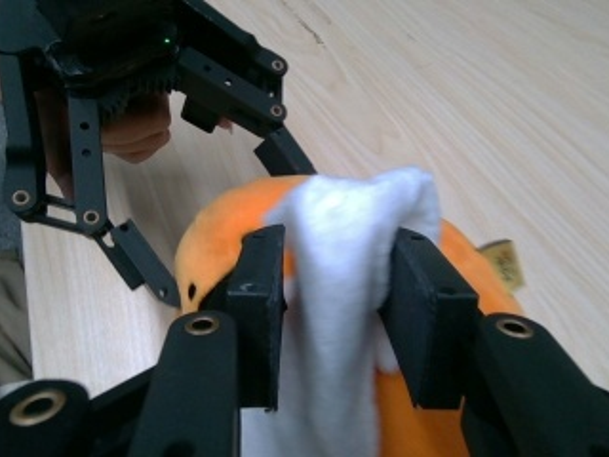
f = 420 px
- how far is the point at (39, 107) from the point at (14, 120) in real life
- A string stretched from the point at (14, 120) to the point at (39, 107) would measure 2.3 cm.
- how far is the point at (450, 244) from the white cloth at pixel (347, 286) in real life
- A string stretched from the white cloth at pixel (347, 286) to the point at (450, 244) would measure 4.3 cm.
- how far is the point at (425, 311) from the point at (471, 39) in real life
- A string stretched from the point at (471, 39) to the point at (425, 311) would measure 38.9 cm.
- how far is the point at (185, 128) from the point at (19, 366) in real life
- A string stretched from the point at (19, 366) to the point at (185, 128) would measure 20.7 cm.
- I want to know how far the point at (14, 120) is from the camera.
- Relative to the camera, the point at (14, 120) sits at a depth of 13.8 cm.
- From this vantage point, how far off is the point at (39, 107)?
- The point at (39, 107) appears at a camera distance of 15.8 cm.
